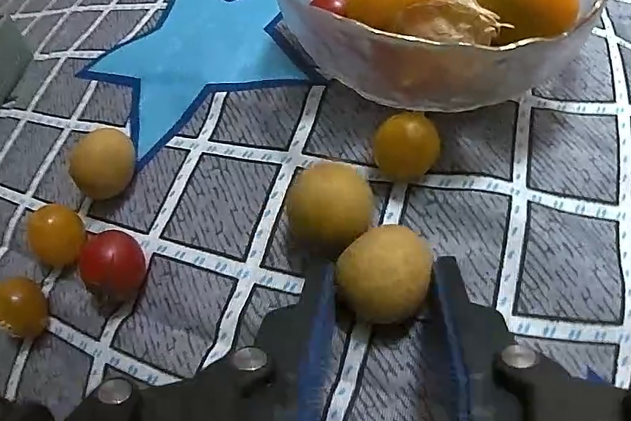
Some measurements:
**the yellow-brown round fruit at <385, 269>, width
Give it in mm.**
24 mm

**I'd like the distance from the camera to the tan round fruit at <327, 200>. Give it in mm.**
121 mm

